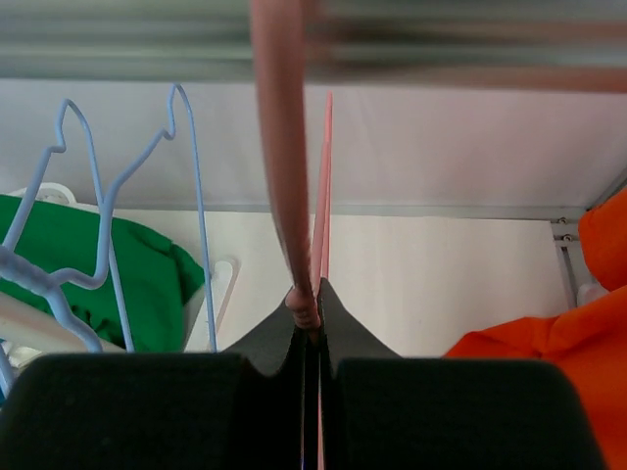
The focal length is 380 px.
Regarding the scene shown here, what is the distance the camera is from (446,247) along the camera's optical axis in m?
0.576

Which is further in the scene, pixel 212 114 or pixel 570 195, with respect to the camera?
pixel 570 195

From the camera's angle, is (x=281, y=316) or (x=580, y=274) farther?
(x=580, y=274)

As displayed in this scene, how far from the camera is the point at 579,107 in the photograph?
0.428 metres

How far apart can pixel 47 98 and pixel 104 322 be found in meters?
0.293

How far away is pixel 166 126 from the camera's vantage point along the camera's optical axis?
1.662ft

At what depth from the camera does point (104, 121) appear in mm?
507

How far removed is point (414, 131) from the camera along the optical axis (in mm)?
480

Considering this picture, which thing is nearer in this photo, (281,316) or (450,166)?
(281,316)

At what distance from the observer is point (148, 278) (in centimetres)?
55.2

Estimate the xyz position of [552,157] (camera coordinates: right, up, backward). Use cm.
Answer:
(30.8, 10.6, -49.9)

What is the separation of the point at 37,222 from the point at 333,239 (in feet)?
1.342

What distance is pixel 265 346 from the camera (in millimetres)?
82

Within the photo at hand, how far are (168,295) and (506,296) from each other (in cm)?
47.8

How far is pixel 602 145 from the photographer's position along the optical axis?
1.556 ft

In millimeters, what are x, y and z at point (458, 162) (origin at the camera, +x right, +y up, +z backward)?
(193, 103, -522)

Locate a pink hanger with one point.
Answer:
(282, 196)

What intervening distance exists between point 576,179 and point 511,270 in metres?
0.156
